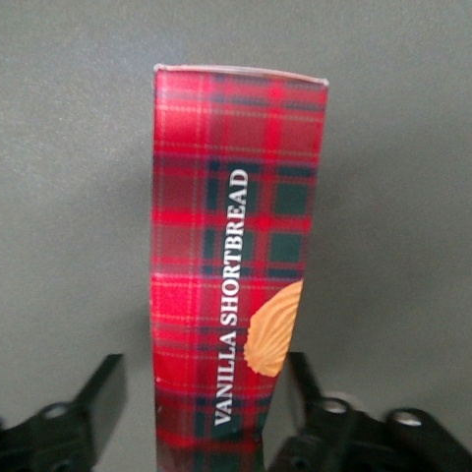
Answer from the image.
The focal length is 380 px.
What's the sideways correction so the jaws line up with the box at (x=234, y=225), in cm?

About 1.3 cm right, I think.

